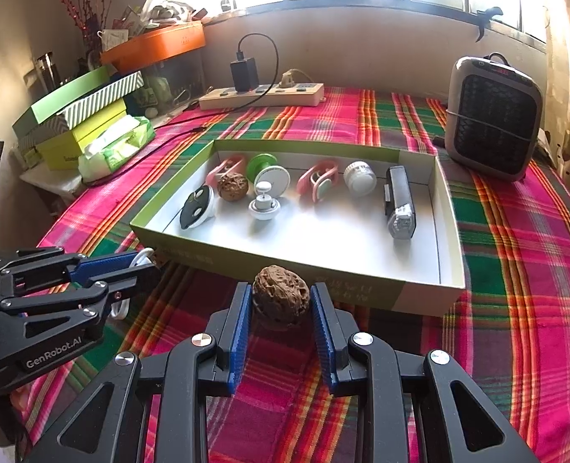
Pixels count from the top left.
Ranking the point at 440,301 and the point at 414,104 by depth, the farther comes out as the point at 414,104.
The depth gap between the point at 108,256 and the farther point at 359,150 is 8.3 centimetres.
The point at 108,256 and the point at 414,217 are 22.1 centimetres apart.
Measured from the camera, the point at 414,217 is 17.1 centimetres away.
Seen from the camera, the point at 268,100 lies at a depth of 43.6 centimetres.
